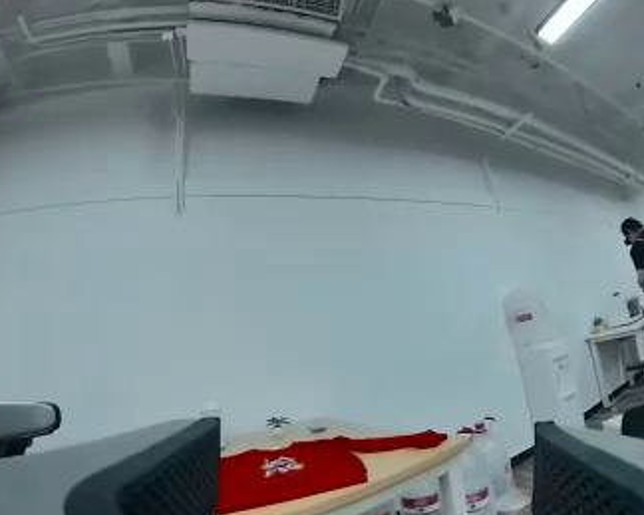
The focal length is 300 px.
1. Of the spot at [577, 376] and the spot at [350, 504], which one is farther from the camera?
the spot at [577, 376]
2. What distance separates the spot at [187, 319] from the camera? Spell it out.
five feet
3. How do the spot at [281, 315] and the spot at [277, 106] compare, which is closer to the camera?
the spot at [281, 315]
